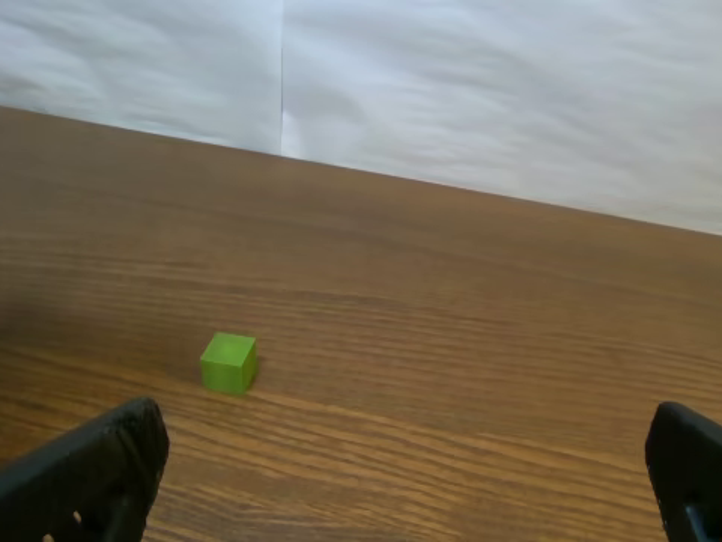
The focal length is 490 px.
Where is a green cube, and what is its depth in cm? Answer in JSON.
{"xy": [227, 363], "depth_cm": 30.3}
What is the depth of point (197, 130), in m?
0.641
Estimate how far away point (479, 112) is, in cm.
58.6
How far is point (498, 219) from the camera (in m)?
0.581
